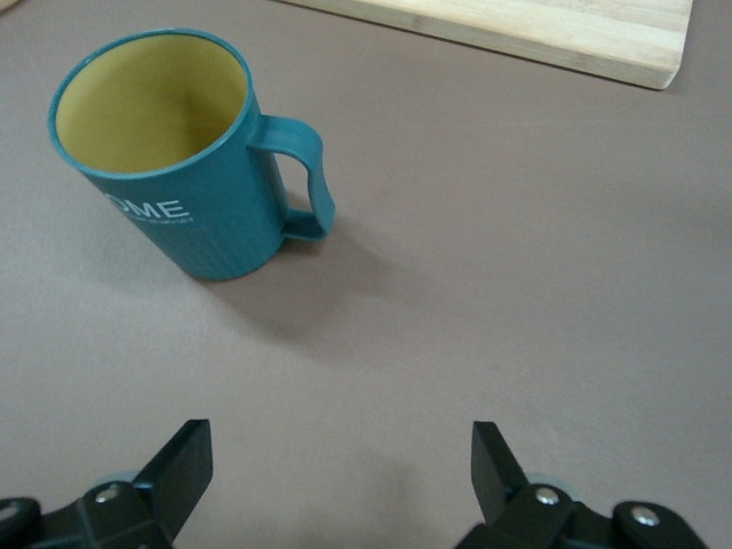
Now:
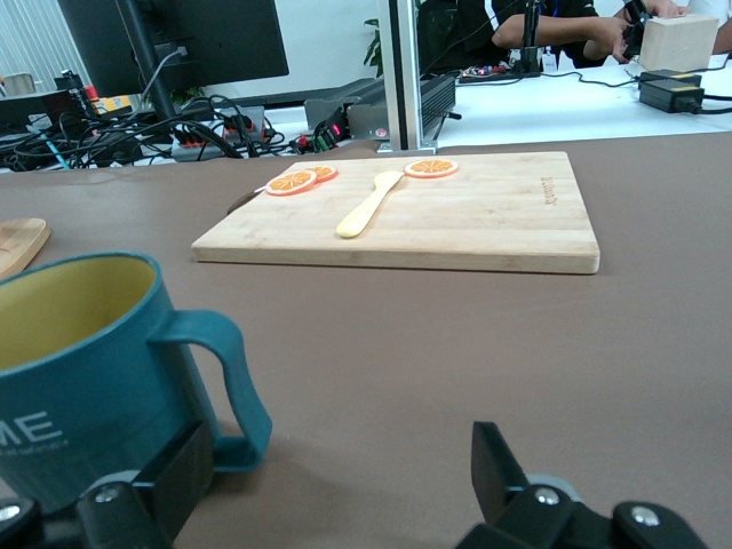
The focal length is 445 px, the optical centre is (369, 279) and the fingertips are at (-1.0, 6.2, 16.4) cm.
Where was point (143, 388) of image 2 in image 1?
[243, 183]
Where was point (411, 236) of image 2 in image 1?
[484, 4]
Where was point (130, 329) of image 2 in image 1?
[235, 141]
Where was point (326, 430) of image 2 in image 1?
[378, 213]
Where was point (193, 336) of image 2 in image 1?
[284, 148]
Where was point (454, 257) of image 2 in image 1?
[523, 44]
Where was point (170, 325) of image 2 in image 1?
[264, 133]
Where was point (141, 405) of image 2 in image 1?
[241, 195]
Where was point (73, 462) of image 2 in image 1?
[195, 231]
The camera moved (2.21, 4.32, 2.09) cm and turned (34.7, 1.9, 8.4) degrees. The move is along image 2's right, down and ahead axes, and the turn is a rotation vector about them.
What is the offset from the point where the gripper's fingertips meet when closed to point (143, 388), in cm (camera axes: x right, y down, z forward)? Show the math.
Match in image 1: (243, 183)
Lens distortion: small
With the camera's turn undone = (243, 183) rotated by (-34.7, -1.9, -8.4) degrees = (224, 487)
Disparity in y = 487 − 388 = 99 px
Pixels from centre = 487 − 279 = 208 px
Depth = (focal length × move down − pixels from centre × move ahead) / disparity = (445 × 4.32 − 208 × 2.09) / 99 = (1922.4 − 434.72) / 99 = 1487.68 / 99 = 15.0 cm
Right of the camera = (x − centre x) × depth / focal length = (143 − 369) × 15.0 / 445 = -7.6 cm
Down from the camera = (y − centre y) × depth / focal length = (388 − 279) × 15.0 / 445 = 3.7 cm
Offset = (right, down, depth) − fingertips = (-7.6, 3.7, 15.0) − (-1.0, 6.2, 16.4) = (-6.6, -2.5, -1.4) cm
Between the fingers? no
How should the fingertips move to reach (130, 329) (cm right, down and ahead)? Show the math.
Match in image 1: (235, 141)
Lens distortion: small
With the camera's turn undone = (235, 141) rotated by (-34.7, -1.9, -8.4) degrees = (218, 442)
Disparity in y = 442 − 329 = 113 px
Pixels from centre = 442 − 279 = 163 px
Depth = (focal length × move down − pixels from centre × move ahead) / disparity = (445 × 4.32 − 163 × 2.09) / 113 = (1922.4 − 340.67) / 113 = 1581.73 / 113 = 14.0 cm
Right of the camera = (x − centre x) × depth / focal length = (130 − 369) × 14.0 / 445 = -7.5 cm
Down from the camera = (y − centre y) × depth / focal length = (329 − 279) × 14.0 / 445 = 1.6 cm
Offset = (right, down, depth) − fingertips = (-7.5, 1.6, 14.0) − (-1.0, 6.2, 16.4) = (-6.5, -4.6, -2.4) cm
Between the fingers? no
